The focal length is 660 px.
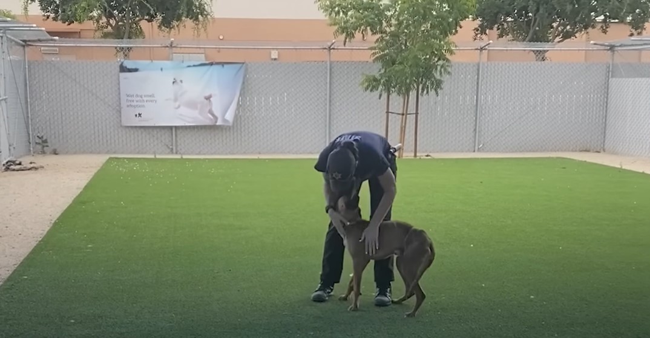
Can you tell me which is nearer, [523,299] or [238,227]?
[523,299]

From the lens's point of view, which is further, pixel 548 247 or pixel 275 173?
pixel 275 173

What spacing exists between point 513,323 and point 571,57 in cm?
1969

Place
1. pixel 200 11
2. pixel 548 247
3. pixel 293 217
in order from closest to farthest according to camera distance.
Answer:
pixel 548 247
pixel 293 217
pixel 200 11

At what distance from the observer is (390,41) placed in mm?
13078

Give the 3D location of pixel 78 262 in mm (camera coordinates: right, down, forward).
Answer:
(-2038, 770, 5418)

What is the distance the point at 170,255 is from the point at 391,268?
2127mm

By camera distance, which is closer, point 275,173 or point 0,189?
point 0,189

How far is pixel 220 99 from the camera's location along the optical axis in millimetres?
14062

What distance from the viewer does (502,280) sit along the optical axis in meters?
5.04

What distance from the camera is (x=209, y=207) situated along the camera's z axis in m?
7.87

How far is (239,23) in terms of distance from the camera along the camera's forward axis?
22641 millimetres

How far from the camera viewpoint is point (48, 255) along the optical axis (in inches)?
220

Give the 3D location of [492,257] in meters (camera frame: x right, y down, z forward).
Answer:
(1.45, 0.77, 5.68)

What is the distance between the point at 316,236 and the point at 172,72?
847 cm

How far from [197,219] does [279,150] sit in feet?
24.5

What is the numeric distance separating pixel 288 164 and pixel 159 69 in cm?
377

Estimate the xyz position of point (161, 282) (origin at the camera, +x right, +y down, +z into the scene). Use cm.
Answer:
(-122, 85, 491)

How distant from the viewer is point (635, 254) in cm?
580

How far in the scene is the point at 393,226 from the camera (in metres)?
4.19

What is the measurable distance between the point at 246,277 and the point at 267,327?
1.07 m

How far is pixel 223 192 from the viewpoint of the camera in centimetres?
896

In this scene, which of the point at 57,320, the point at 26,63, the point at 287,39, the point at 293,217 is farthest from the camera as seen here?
the point at 287,39
